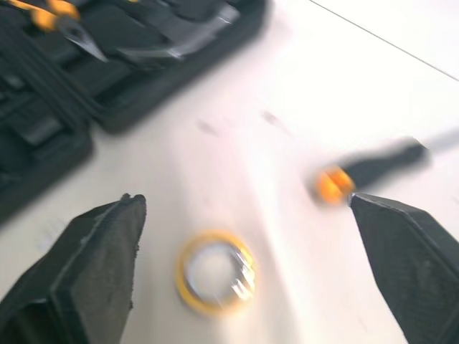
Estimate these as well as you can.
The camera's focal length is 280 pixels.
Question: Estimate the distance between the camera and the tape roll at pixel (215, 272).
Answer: 17.0 centimeters

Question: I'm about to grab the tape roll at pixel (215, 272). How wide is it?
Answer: 4.7 centimeters

